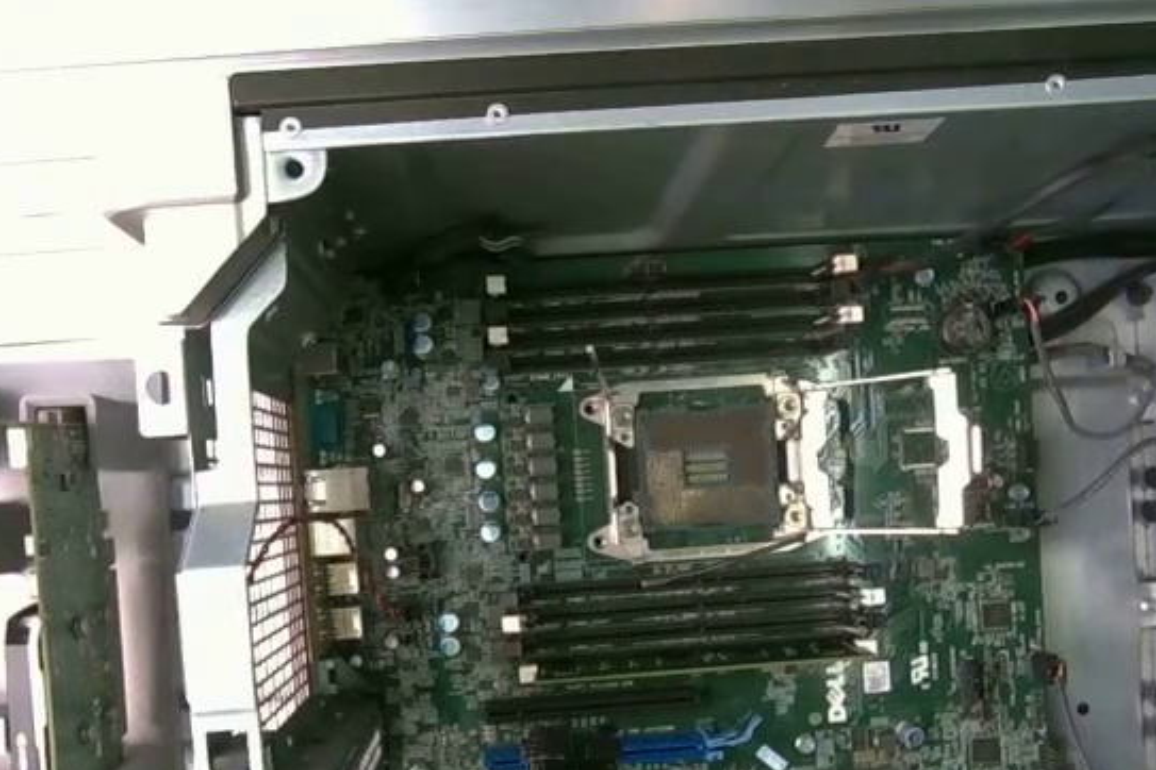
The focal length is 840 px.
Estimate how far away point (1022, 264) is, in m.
0.355
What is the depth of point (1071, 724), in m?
0.363
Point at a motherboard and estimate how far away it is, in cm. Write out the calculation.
Location: (692, 503)
Endpoints: (324, 593), (1036, 562)
Size in the image = √((1036 − 324)² + (593 − 562)²) = 713 px
Physical size ≈ 30.0 cm
Depth = focal length × physical size / size in the image = 840 × 30.0 / 713 = 35.3 cm
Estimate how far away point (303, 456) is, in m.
0.328
